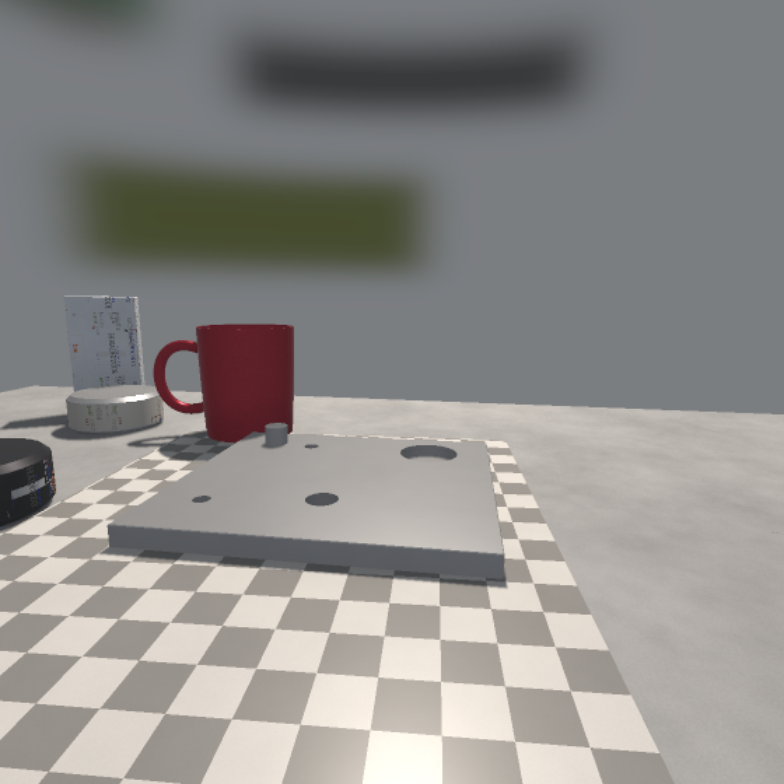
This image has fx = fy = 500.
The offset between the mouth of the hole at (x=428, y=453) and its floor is 0.9 cm.
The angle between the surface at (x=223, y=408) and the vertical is 3°.
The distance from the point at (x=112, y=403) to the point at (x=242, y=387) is 13.4 cm.
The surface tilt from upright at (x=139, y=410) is 0°.
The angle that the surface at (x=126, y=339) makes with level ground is 90°.
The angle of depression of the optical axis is 11°.
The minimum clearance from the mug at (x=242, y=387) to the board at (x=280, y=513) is 1.0 cm.
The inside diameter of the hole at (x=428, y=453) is 4.4 cm.
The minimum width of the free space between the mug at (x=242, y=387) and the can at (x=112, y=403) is 2.7 cm.
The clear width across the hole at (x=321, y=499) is 2.0 cm.
